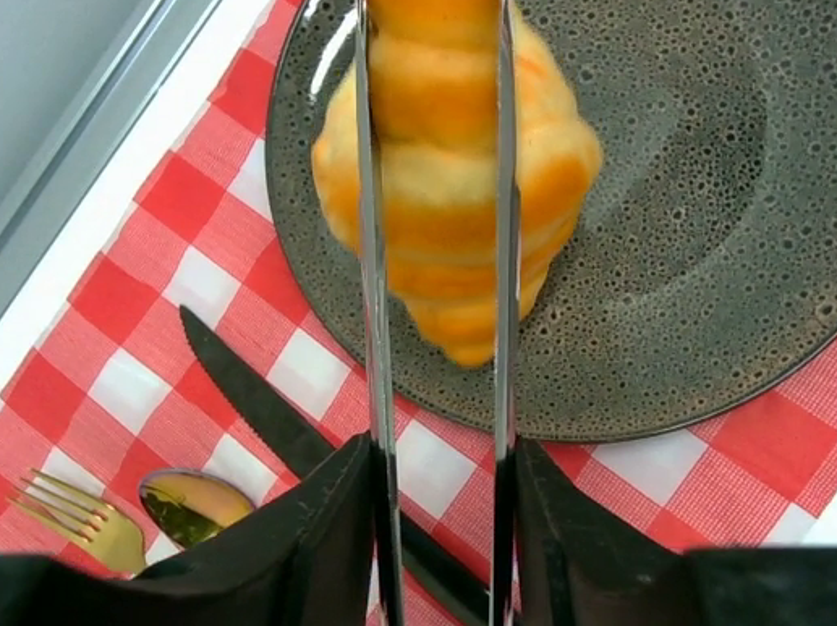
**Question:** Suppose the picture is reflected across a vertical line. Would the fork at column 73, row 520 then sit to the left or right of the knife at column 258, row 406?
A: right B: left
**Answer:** A

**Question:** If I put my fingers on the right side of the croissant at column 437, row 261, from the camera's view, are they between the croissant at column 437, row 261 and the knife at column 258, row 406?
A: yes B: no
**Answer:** B

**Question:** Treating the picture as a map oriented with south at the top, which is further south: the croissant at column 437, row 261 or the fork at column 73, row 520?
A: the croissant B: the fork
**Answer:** A

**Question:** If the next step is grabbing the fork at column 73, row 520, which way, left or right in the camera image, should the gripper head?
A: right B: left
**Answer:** B

